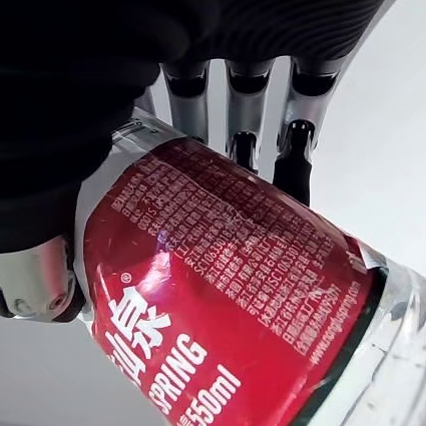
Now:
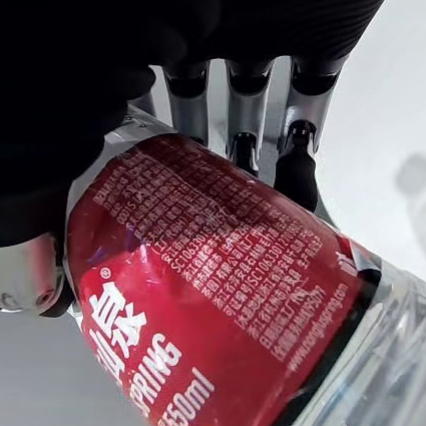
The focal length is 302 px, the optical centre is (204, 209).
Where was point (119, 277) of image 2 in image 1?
moved
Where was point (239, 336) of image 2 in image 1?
moved
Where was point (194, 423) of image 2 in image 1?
moved
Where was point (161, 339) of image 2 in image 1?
moved
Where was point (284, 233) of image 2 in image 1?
moved
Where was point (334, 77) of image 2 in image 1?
on the gripper
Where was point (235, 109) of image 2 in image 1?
on the gripper
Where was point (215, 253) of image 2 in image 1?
moved
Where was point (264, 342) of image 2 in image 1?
moved
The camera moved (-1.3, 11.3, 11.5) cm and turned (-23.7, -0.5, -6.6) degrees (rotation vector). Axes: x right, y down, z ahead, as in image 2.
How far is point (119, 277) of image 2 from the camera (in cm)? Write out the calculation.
Same point in image 1: it moved, so can't triangulate
Estimated depth ≈ 7.6 cm
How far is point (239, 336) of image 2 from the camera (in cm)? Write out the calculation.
Same point in image 1: it moved, so can't triangulate
Estimated depth ≈ 7.0 cm
